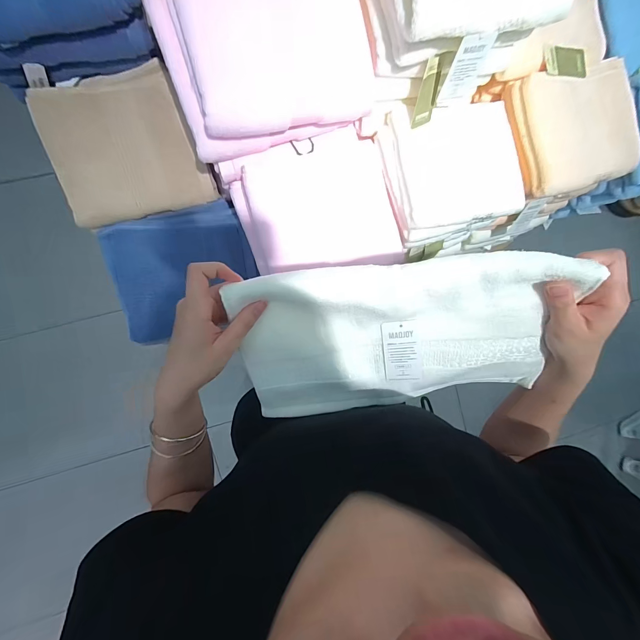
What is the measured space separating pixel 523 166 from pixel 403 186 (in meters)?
0.195

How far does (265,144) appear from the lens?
15.89 inches

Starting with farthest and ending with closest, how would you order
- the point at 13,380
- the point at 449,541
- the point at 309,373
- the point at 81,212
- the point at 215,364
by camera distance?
the point at 13,380
the point at 81,212
the point at 309,373
the point at 215,364
the point at 449,541

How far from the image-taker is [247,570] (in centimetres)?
33.8

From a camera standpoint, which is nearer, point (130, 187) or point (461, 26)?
point (461, 26)

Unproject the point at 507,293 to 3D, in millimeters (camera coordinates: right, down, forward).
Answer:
(169, -24, 284)

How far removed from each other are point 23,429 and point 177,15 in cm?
224.6

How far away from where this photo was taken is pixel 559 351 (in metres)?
0.304

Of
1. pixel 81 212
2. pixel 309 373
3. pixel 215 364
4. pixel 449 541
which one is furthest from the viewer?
pixel 81 212

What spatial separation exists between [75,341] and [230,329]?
7.124ft

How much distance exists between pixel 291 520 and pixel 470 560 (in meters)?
0.242

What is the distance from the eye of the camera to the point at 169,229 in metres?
0.475

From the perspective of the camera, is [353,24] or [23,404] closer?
[353,24]

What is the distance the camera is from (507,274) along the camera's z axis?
27.2 centimetres

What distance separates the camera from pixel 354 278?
0.992 ft

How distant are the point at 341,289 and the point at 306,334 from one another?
0.065 meters

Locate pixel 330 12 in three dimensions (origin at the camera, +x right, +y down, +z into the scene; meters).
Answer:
(0.012, -0.344, 0.368)

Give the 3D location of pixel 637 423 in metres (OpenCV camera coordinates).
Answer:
(1.663, 0.544, 1.625)

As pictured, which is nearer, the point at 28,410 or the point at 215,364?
the point at 215,364

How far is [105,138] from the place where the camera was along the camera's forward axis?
0.443 metres

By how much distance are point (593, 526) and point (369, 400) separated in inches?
8.76

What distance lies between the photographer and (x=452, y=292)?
0.293 metres

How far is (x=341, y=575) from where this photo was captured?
0.194m
